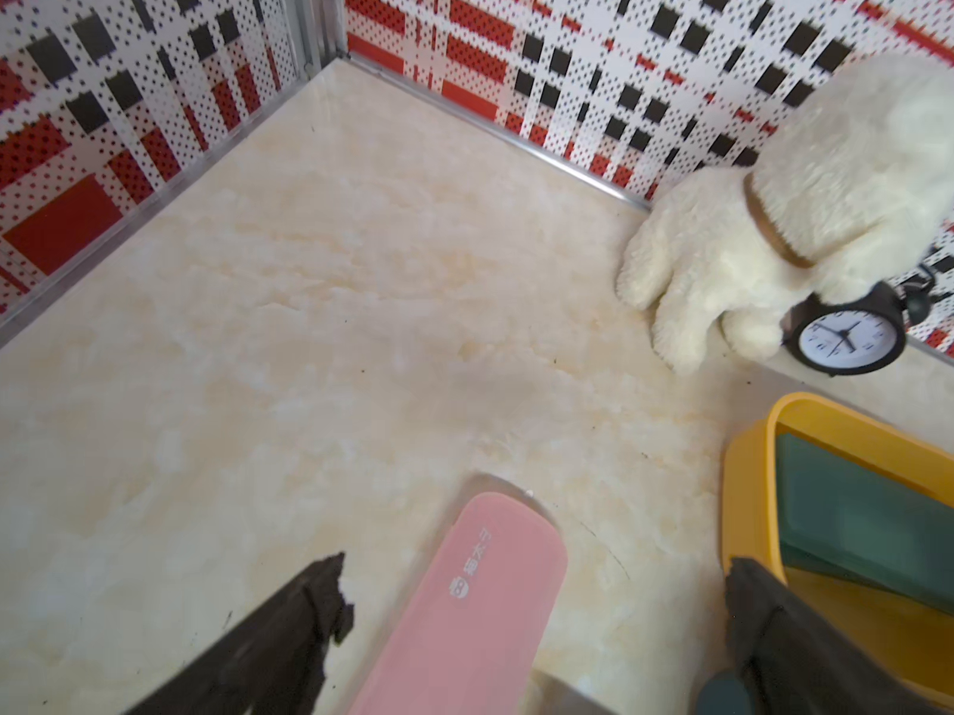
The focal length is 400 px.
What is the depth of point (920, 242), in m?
0.23
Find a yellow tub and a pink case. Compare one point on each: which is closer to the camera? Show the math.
Yellow tub: pixel (927, 646), depth: about 30.5 cm
Pink case: pixel (454, 664), depth: about 22.6 cm
Comparison: 22.6 < 30.5
Closer: pink case
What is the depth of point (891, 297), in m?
0.35
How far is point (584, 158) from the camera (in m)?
0.48
